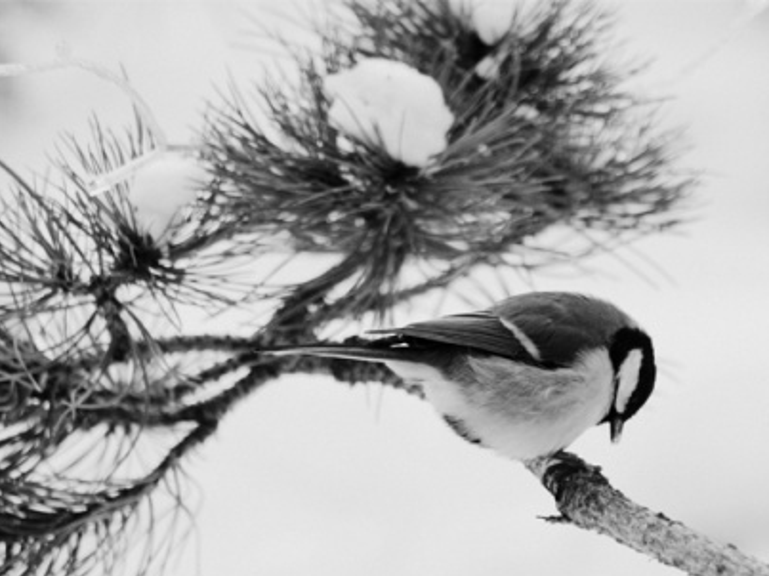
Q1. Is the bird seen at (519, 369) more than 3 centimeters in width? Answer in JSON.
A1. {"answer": true}

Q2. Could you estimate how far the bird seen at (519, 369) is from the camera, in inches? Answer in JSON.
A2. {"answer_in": 26.1}

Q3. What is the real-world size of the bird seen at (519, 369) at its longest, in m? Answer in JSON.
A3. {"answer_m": 0.130}

